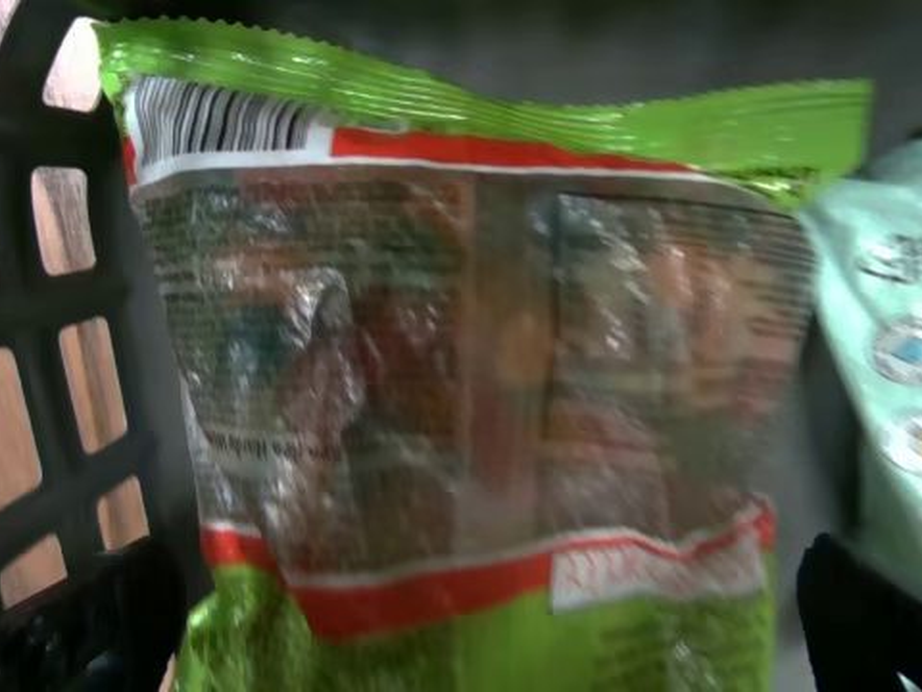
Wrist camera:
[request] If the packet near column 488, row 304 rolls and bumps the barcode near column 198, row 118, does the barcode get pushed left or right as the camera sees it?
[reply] Left
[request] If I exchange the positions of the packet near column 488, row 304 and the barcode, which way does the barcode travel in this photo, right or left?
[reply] Right
